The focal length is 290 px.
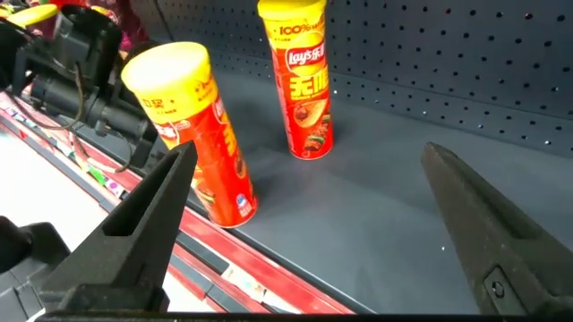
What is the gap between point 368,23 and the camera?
0.405m

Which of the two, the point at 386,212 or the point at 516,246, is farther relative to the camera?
the point at 386,212

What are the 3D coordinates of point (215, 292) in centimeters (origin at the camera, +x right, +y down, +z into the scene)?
(-26.9, 50.4, 113.1)

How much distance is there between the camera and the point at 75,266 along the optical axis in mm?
68

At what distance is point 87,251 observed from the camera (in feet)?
0.236

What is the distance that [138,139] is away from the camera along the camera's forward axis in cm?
36.3

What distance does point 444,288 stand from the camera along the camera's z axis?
11.20 inches

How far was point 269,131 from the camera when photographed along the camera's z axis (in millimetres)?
493

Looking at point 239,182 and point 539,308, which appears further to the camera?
point 239,182

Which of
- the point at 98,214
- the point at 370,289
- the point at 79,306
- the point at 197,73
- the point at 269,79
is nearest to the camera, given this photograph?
the point at 79,306

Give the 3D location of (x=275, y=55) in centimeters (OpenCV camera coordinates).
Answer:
(-1.1, -11.3, 31.8)

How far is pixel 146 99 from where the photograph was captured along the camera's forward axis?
0.679 feet

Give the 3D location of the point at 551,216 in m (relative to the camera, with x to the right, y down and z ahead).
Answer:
(0.287, 0.059, 0.320)

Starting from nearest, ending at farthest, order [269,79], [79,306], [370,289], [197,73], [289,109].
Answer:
[79,306] < [197,73] < [370,289] < [289,109] < [269,79]

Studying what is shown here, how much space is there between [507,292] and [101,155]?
58.9 centimetres

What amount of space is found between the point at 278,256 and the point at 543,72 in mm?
357

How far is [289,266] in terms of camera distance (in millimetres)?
325

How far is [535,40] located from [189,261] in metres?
0.867

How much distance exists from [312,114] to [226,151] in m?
0.139

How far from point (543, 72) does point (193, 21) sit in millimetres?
595

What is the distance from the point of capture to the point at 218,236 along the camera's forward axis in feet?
1.226

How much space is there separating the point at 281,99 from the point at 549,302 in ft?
1.075
